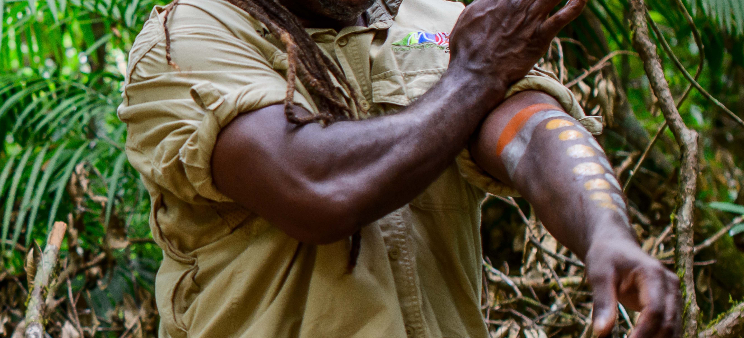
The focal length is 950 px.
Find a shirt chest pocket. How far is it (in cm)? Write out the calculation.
Pixel: (408, 65)
Edge pixels: (372, 98), (446, 33)
Size in pixels = √((446 − 372)² + (98 − 33)²) = 98 px
Actual size ≈ 11.0 cm
Depth = focal length × actual size / size in pixels = 950 × 11.0 / 98 = 106.6 cm
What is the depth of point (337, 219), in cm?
86.5
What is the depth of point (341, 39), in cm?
104.3
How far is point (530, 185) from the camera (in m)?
0.877
